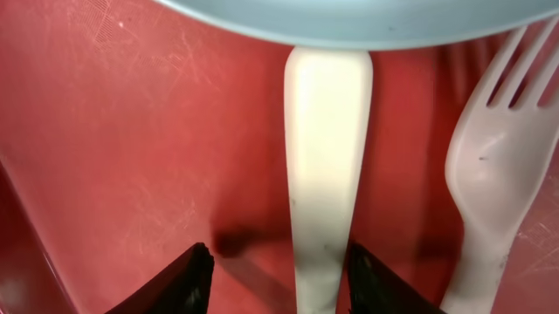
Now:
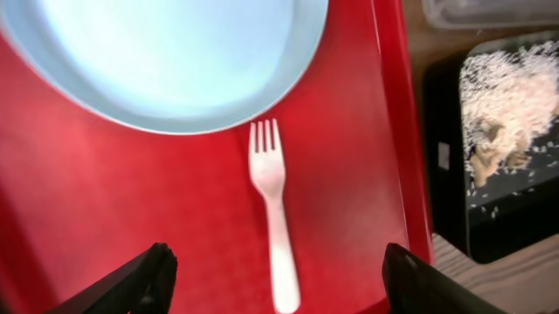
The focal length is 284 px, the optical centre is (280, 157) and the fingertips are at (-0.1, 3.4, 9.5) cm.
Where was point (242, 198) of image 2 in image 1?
[406, 209]
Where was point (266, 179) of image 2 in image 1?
[489, 182]
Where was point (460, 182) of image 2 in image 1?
out of view
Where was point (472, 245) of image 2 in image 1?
out of view
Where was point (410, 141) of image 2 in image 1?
out of view
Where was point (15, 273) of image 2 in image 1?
out of view
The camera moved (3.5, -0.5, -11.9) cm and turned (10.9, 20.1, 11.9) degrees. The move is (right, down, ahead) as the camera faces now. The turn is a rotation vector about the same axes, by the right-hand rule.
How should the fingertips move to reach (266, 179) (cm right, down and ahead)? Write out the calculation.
In image 1: (489, 182)
Lens distortion: small
Without the rotation = (489, 182) rotated by (-10.9, -20.1, -11.9) degrees = (371, 201)
Disparity in x = 371 − 266 = 105 px
Pixels from centre = 371 − 280 = 91 px
Depth = (focal length × move right − pixels from centre × move ahead) / disparity = (284 × 3.5 − 91 × (-11.9)) / 105 = (994 − (-1082.9)) / 105 = 2076.9 / 105 = 19.8 cm
Right of the camera = (x − centre x) × depth / focal length = (266 − 280) × 19.8 / 284 = -1.0 cm
Down from the camera = (y − centre y) × depth / focal length = (179 − 157) × 19.8 / 284 = 1.5 cm
Offset = (right, down, depth) − fingertips = (-1.0, 1.5, 19.8) − (-0.1, 3.4, 9.5) = (-0.9, -1.9, 10.3) cm
Between the fingers? no
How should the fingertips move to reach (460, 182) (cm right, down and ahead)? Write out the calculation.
In image 1: out of view, so can't triangulate
Depth ≈ 22.4 cm
Right of the camera ≈ 14.4 cm
Down from the camera ≈ 2.0 cm
Offset = (right, down, depth) − fingertips = (14.4, 2.0, 22.4) − (-0.1, 3.4, 9.5) = (14.5, -1.4, 12.9) cm
Between the fingers? no
